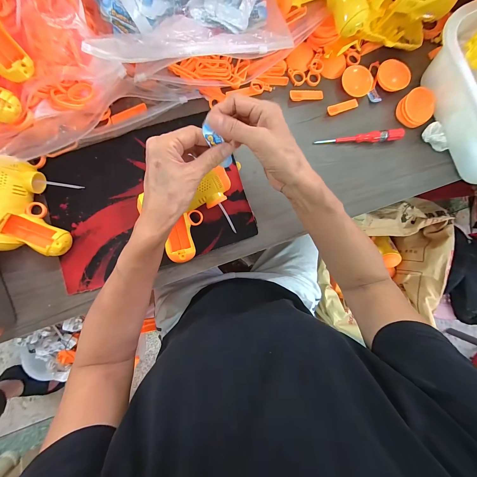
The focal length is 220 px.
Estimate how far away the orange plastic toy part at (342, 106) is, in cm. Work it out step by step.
Opposite edges: (326, 112), (357, 102)
True size across the view ≈ 5.9 cm
Apparent size = √((357 − 326)² + (112 − 102)²) = 33 px
Distance from the camera = focal length × true size ÷ apparent size = 220 × 5.9 ÷ 33 = 39.3 cm
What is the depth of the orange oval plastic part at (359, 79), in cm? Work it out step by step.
Opposite edges: (357, 65), (357, 98)
True size across the view ≈ 5.8 cm
Apparent size = 98 − 65 = 33 px
Distance from the camera = focal length × true size ÷ apparent size = 220 × 5.8 ÷ 33 = 38.7 cm
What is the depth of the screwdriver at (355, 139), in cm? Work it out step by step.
Opposite edges: (313, 143), (405, 133)
True size across the view ≈ 16.5 cm
Apparent size = √((405 − 313)² + (143 − 133)²) = 93 px
Distance from the camera = focal length × true size ÷ apparent size = 220 × 16.5 ÷ 93 = 39.0 cm
